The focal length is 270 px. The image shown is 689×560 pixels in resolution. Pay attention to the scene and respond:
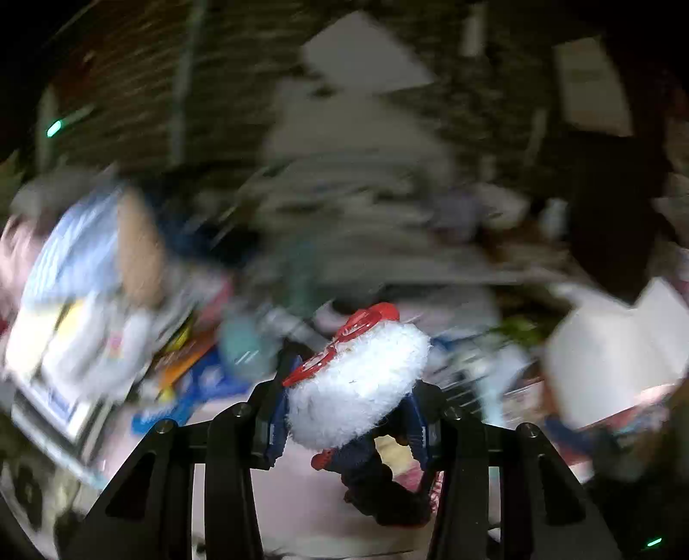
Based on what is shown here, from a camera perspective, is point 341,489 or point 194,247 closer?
point 341,489

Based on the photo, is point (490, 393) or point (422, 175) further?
point (422, 175)

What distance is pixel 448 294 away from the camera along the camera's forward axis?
16.68 inches

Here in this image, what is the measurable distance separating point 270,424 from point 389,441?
15.8 cm

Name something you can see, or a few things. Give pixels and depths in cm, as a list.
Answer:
- fluffy white toy (357, 388): 8.8 cm

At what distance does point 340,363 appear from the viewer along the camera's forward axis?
0.095m

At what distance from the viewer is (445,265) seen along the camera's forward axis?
0.352 meters

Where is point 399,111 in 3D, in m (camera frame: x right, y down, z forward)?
(0.110, -0.360, 0.427)

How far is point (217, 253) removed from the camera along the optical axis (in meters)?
0.260

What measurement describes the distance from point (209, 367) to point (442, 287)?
0.376 m

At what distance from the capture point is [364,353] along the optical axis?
9.7cm

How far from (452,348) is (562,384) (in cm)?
14.4

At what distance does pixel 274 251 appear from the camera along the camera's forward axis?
36.1cm

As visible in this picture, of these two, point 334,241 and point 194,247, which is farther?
point 334,241

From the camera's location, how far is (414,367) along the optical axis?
9.5 cm

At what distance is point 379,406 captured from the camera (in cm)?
8.7

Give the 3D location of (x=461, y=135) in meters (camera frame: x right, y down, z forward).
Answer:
(0.304, -0.408, 0.545)

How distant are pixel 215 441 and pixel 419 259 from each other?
1.112 ft
